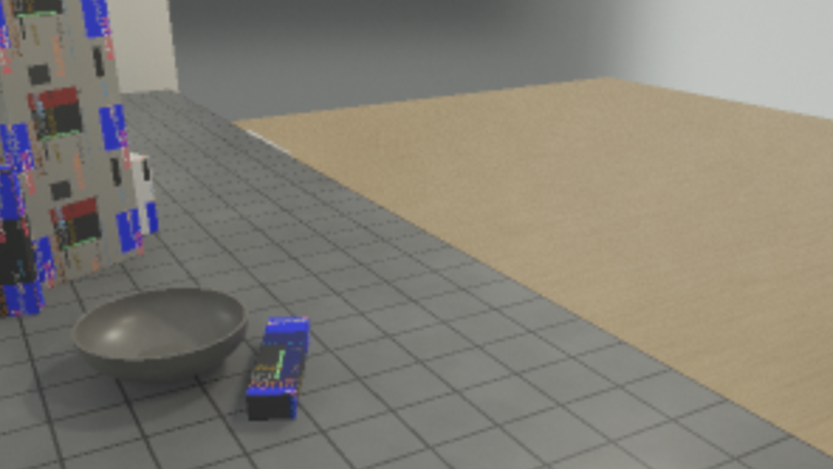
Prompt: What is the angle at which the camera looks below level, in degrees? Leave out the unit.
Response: 19

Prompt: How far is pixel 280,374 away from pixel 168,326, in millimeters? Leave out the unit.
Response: 100

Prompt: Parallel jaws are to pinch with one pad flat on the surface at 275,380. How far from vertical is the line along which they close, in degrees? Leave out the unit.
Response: 1

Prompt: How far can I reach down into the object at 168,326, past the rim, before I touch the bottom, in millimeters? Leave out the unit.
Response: 24

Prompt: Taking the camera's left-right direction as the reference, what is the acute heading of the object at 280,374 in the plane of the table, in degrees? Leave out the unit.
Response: 88

